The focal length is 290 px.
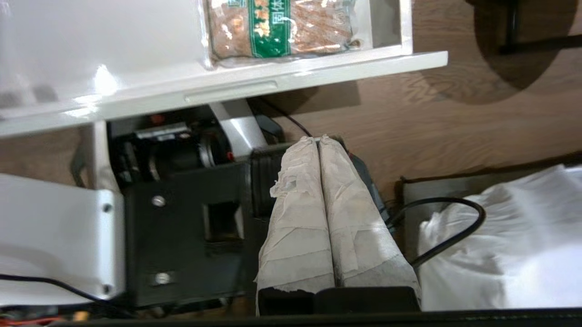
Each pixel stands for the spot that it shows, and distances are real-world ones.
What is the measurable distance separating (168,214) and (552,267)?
2.149 ft

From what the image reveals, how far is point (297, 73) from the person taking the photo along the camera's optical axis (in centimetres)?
37.4

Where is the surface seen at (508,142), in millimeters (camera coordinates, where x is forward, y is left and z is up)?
(1012, -758, 78)

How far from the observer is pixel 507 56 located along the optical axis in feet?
3.04

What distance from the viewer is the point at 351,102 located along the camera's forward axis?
37.91 inches

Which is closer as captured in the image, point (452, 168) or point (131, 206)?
point (131, 206)

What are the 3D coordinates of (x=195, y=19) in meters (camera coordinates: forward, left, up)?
(0.526, 0.174, 0.263)

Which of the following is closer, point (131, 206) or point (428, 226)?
point (131, 206)

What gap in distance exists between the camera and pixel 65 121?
14.69 inches

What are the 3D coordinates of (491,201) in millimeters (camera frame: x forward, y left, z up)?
(686, -473, -88)

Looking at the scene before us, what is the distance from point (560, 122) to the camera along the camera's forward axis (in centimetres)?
99.5

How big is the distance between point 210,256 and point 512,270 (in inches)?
21.65

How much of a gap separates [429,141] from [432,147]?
2.7 cm

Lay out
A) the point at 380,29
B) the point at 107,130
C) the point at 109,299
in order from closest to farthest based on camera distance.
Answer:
the point at 109,299
the point at 380,29
the point at 107,130

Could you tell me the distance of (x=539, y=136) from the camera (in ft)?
3.30

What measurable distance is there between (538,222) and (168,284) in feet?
2.25

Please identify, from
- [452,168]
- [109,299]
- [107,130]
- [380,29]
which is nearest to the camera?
[109,299]

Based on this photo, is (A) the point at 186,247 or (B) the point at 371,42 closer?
(A) the point at 186,247

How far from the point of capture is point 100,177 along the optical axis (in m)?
0.75

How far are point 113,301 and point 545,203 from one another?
0.82 metres

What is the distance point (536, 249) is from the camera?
1.764ft

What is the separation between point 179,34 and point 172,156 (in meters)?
0.36

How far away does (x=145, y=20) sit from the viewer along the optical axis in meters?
0.53
